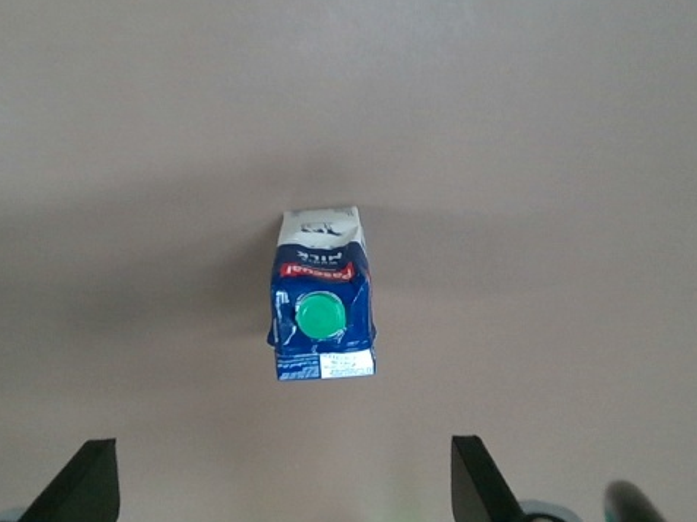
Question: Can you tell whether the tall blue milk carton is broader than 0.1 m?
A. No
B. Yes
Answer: A

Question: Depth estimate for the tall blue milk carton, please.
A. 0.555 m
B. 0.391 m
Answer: B

